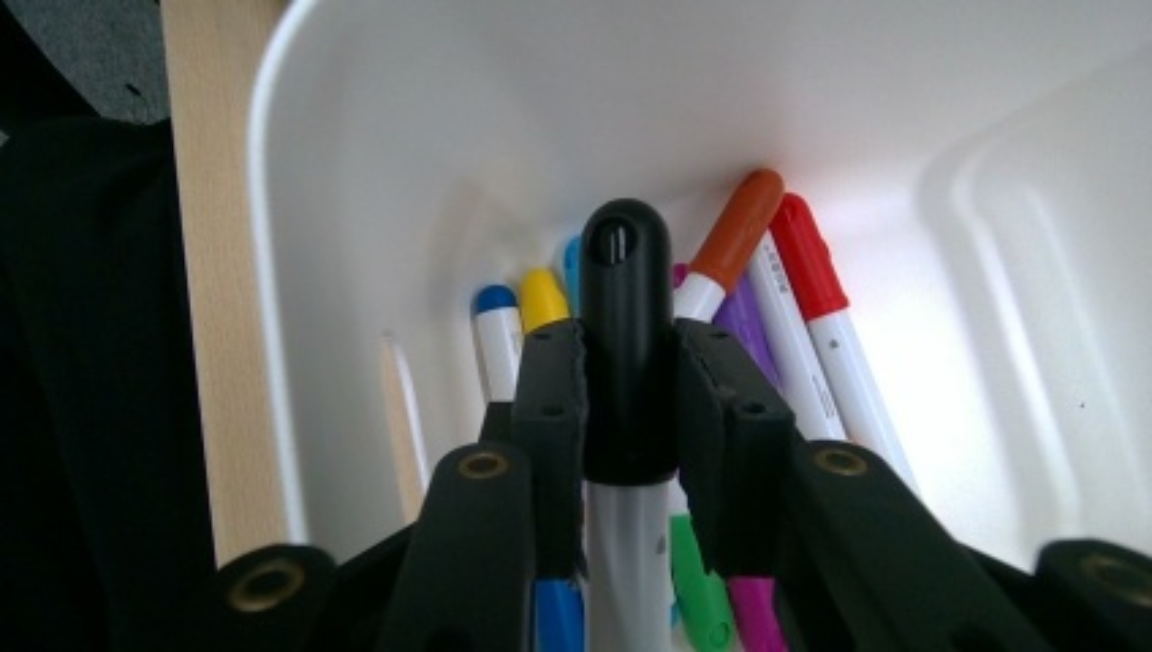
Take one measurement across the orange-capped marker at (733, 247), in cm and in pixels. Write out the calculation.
Actual span: about 1.5 cm
Opposite edges: (709, 234), (750, 257)
Apparent span = sqrt((750 - 709)^2 + (257 - 234)^2) = 47 px
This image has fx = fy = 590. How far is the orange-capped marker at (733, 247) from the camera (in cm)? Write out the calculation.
Depth = focal length * actual span / apparent span = 590 * 1.5 / 47 = 18.8 cm
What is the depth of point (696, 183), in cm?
19.9
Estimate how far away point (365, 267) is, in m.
0.106
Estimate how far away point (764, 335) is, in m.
0.205
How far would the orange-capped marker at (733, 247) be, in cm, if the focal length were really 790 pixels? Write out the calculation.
Depth = focal length * actual span / apparent span = 790 * 1.5 / 47 = 25.2 cm
